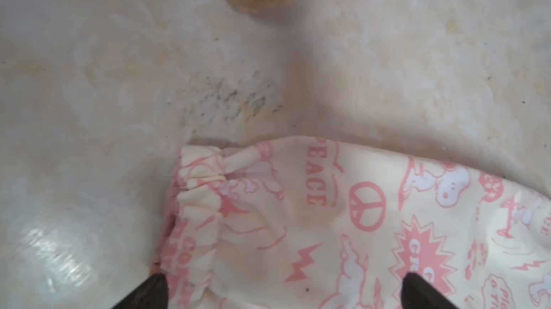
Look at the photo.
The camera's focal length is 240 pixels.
[request] Sideways and up-down adjustment to point the claw at the sleeve cuff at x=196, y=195? Measure in centimetres. Format: JSON Positive means right and down.
[reply] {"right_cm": -4.3, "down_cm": -1.5}
[request] if the hand moves 2.2 centimetres straight ahead, does it still fall short of the sleeve cuff
Format: JSON
[reply] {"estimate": true}
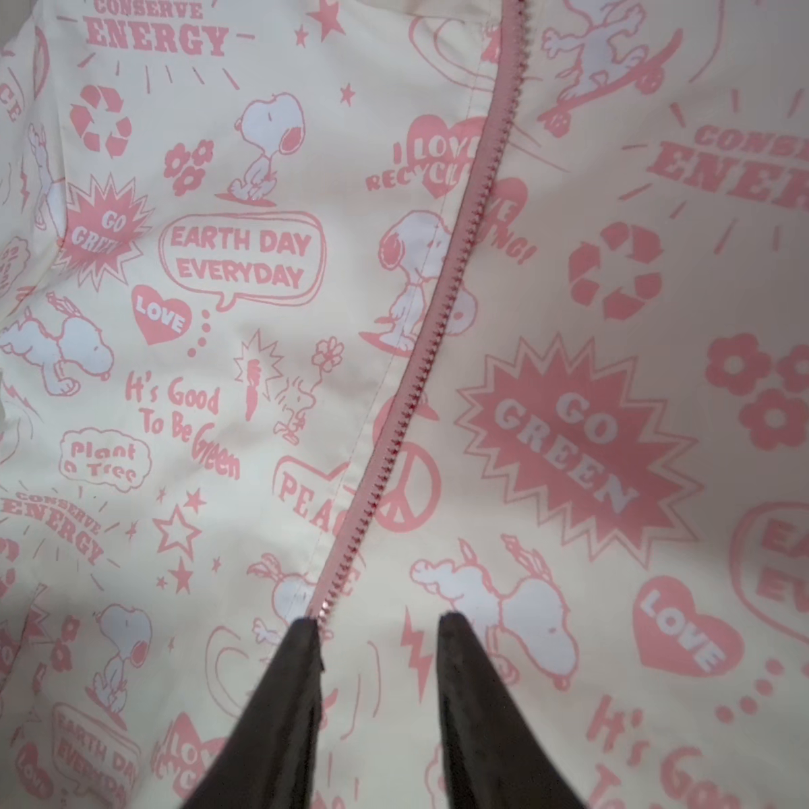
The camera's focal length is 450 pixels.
[request] Sideways and up-down adjustment to point the claw at the pink zipper at x=429, y=337? Measure in centimetres. Format: JSON Count right and down as positive.
[reply] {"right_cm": 2.0, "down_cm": -3.2}
[request] if the hand moves 8 centimetres straight ahead, does it still fall short of the pink zipper at x=429, y=337
Format: JSON
[reply] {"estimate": true}
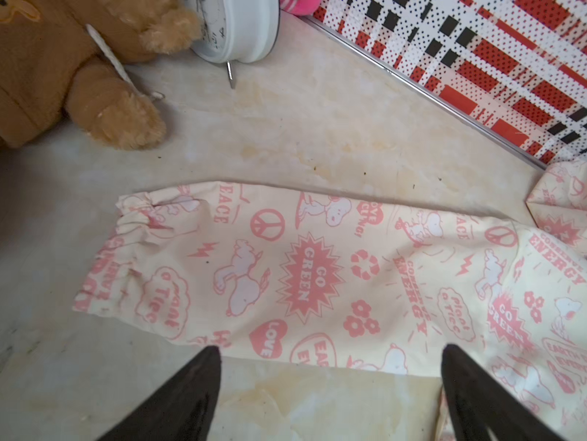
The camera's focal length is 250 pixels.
[request] Sideways and up-down adjustment to point the claw at the white clock at x=236, y=30? Measure in centimetres. Format: JSON Positive means right and down.
[reply] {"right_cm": -8.4, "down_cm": -12.9}
[request] if the hand moves 7 centimetres straight ahead, does it still fall short of the outstretched sleeve at x=279, y=275
Format: JSON
[reply] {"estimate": true}
